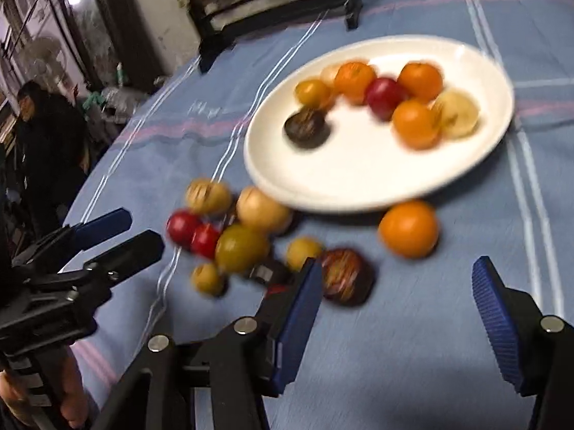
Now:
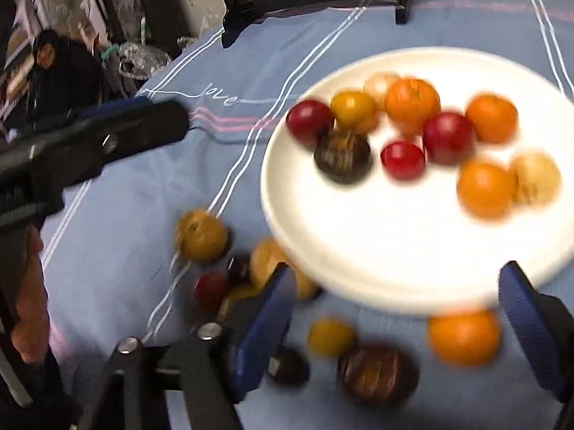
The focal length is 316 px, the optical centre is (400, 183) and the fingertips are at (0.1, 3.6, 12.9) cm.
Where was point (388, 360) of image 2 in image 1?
[348, 259]
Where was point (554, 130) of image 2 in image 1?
[474, 79]
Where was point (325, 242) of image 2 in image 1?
[296, 183]
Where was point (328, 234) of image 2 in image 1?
[298, 177]
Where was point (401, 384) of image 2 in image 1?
[362, 279]
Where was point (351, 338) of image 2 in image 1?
[320, 248]
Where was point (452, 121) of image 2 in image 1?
[384, 84]
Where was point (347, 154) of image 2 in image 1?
[308, 122]
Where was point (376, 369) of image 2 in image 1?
[341, 268]
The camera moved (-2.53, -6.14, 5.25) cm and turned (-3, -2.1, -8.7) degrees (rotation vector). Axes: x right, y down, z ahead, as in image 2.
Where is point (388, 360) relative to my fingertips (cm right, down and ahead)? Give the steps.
In image 1: (348, 259)
Lens distortion: too large to triangulate
Depth by eye: about 14.5 cm
Right of the camera: about -0.6 cm
Down from the camera: about 9.2 cm
Offset = (right, down, depth) - fingertips = (-0.6, 9.2, 14.5) - (0.1, 3.6, 12.9) = (-0.7, 5.6, 1.6) cm
Between the fingers? no
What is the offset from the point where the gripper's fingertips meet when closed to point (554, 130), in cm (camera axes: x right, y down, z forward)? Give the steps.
In image 1: (474, 79)
Lens distortion: large, but it mostly cancels out here
Corrected for the turn = (474, 79) rotated by (3, 2.1, 8.7) degrees = (504, 73)
Shift in y = 73 - 130 = -57 px
Pixels from centre = 73 - 183 = -110 px
Depth = (focal length * move down - pixels from centre * move ahead) / shift = (316 * (-6.14) - (-110) * 5.25) / (-57) = (-1940.24 - (-577.5)) / (-57) = -1362.74 / (-57) = 23.9 cm
Right of the camera: about 12.9 cm
Down from the camera: about -4.4 cm
Offset = (right, down, depth) - fingertips = (12.9, -4.4, 23.9) - (0.1, 3.6, 12.9) = (12.8, -8.0, 11.0) cm
Between the fingers? no
